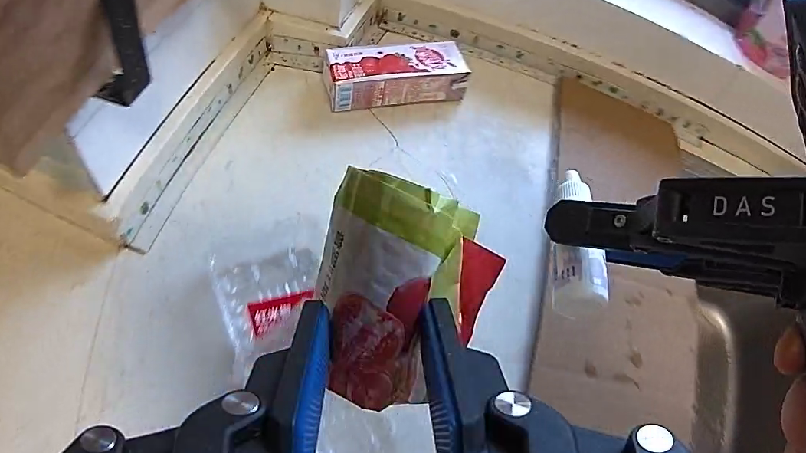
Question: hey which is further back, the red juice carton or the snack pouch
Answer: red juice carton

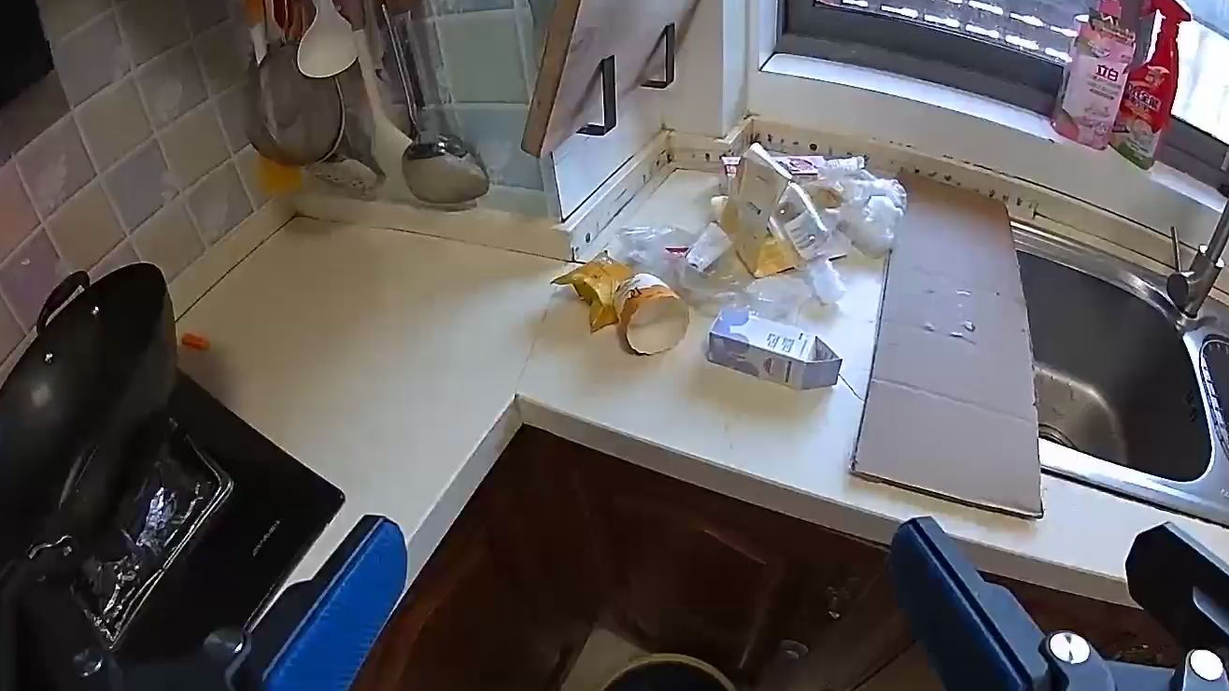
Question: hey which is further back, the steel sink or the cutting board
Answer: steel sink

